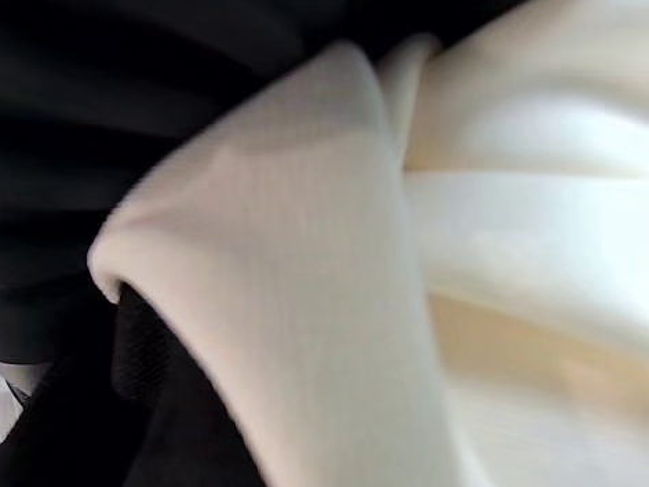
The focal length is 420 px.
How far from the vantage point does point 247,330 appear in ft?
0.169

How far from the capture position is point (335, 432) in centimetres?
4.8

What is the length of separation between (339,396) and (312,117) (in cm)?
3.8

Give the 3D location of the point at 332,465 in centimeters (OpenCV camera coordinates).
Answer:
(0.1, 2.6, 4.7)

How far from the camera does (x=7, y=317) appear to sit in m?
0.068

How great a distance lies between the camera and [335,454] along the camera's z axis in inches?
1.86

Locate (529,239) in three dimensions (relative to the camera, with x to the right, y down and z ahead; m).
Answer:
(0.039, 0.000, 0.084)

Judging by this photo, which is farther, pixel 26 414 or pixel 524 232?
pixel 524 232

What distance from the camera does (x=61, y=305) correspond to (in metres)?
0.069

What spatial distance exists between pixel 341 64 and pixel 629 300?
7.1cm

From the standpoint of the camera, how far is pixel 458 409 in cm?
8.0

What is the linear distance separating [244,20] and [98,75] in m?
0.020

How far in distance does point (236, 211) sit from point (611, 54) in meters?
0.076

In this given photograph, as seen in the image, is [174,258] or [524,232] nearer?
[174,258]

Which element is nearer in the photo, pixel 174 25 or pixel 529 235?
pixel 174 25

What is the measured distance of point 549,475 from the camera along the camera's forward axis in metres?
0.079

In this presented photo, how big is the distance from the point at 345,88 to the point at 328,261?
0.084ft

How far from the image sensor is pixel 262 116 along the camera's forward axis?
6.0 centimetres

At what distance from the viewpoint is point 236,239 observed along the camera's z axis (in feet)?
0.182

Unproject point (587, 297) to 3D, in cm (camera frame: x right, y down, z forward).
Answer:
(5.1, 1.1, 8.5)
